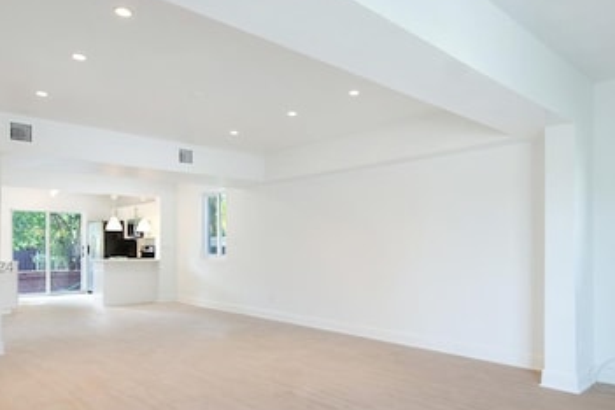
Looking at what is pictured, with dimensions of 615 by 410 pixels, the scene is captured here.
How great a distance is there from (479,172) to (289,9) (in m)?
3.70

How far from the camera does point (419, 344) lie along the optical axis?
579cm

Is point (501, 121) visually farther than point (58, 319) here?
No

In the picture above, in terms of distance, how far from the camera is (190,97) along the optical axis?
17.0ft

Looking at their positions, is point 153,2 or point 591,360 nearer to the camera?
point 153,2

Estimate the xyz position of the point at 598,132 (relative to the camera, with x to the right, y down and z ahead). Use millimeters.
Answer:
(2801, -684, 4417)

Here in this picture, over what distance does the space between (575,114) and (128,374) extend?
4851 mm

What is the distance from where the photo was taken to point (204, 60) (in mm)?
4184

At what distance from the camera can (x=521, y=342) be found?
4.78m

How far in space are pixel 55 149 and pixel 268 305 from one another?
4040 millimetres

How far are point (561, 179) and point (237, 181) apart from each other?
5.38 m

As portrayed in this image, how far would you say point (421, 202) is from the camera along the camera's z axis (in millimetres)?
6014

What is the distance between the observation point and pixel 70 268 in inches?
531

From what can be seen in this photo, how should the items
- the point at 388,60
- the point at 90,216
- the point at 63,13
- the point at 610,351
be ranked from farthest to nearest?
the point at 90,216, the point at 610,351, the point at 63,13, the point at 388,60

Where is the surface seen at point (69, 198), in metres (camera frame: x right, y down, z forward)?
(-6.19, -0.06, 13.17)

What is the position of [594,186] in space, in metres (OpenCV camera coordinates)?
(2.78, -0.17, 4.37)

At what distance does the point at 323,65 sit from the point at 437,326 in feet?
11.1

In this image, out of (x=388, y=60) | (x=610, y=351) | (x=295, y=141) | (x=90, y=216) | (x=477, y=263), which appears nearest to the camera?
(x=388, y=60)

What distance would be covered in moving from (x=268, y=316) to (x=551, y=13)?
642cm

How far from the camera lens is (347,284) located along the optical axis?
22.7 ft

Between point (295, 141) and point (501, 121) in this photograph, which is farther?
point (295, 141)

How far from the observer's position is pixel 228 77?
4580mm

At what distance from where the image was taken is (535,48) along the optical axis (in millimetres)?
3583
